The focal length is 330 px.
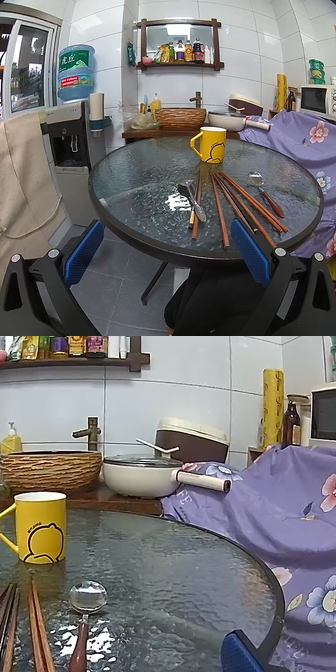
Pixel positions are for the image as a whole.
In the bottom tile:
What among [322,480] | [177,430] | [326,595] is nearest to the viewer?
[326,595]

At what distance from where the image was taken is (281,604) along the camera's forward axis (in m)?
0.43

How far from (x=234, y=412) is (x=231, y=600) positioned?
1276 millimetres

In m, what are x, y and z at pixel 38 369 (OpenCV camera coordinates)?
(-0.562, -0.639, 1.342)

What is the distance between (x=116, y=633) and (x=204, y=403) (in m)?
1.35

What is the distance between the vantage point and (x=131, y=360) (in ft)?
4.43

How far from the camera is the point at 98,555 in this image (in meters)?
0.56

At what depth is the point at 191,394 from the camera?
4.893 feet

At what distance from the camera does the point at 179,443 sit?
4.177ft

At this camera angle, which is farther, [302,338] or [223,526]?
[302,338]

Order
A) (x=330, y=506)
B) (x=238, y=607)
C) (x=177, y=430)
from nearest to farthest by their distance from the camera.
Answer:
(x=238, y=607), (x=330, y=506), (x=177, y=430)

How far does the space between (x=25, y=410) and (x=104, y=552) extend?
3.547 ft

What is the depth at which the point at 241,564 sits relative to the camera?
22.56 inches

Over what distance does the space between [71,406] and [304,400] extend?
103.6 centimetres

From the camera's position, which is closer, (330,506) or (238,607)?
(238,607)

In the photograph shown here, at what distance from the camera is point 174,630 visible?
34.6 centimetres

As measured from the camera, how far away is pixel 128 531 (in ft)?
2.36

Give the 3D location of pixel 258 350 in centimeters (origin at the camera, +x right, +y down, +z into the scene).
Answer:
(49.7, -77.4, 150.3)

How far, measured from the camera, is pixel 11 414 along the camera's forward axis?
135.4 centimetres

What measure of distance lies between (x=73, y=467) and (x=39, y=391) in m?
0.56

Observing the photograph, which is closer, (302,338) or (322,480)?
(322,480)

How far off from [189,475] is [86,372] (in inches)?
29.02

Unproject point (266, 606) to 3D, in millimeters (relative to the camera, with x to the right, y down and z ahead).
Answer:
(140, 133, 420)
